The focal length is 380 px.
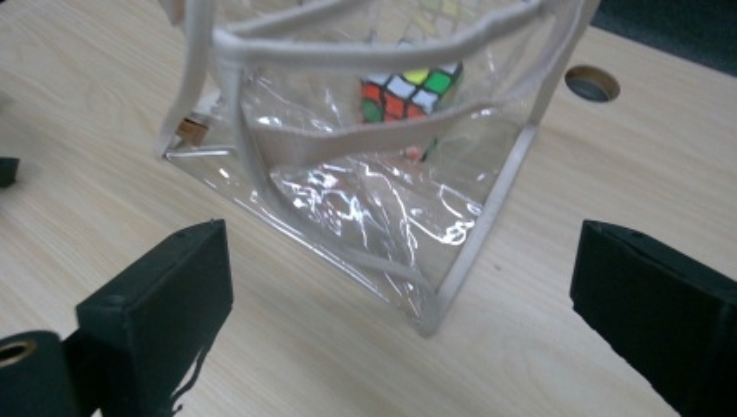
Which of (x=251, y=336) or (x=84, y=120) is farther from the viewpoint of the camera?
(x=84, y=120)

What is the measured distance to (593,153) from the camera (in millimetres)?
307

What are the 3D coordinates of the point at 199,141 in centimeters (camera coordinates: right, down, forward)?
(-13.6, -5.4, 30.3)

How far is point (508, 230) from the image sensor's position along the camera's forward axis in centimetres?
27.2

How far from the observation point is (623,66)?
36.0 cm

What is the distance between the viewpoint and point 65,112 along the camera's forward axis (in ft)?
1.053

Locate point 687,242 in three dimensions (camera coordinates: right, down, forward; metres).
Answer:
(0.229, 0.025, 0.268)

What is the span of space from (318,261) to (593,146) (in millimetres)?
242

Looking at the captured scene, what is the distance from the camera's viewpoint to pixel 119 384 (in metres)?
0.058

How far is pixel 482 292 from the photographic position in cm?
24.9

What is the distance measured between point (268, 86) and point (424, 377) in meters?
0.268

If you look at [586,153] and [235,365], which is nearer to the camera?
[235,365]

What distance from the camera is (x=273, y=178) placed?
289 millimetres

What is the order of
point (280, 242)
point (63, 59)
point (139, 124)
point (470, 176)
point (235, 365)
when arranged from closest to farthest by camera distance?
1. point (235, 365)
2. point (280, 242)
3. point (470, 176)
4. point (139, 124)
5. point (63, 59)

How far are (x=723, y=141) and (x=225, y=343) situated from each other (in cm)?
41.9

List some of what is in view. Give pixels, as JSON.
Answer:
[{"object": "strap", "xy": [348, 143]}]

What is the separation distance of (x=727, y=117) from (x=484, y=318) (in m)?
0.297

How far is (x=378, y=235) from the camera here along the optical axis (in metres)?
0.268
